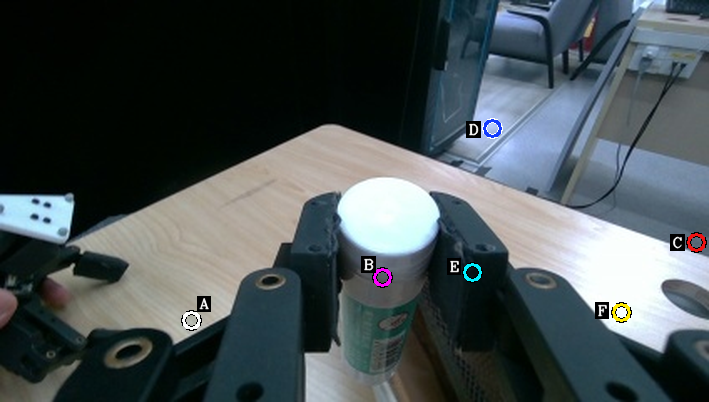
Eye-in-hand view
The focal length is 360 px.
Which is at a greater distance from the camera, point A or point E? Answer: point A
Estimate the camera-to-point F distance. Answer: 33.9 cm
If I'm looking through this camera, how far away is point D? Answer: 227.3 cm
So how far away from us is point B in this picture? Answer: 8.1 cm
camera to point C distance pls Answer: 144.1 cm
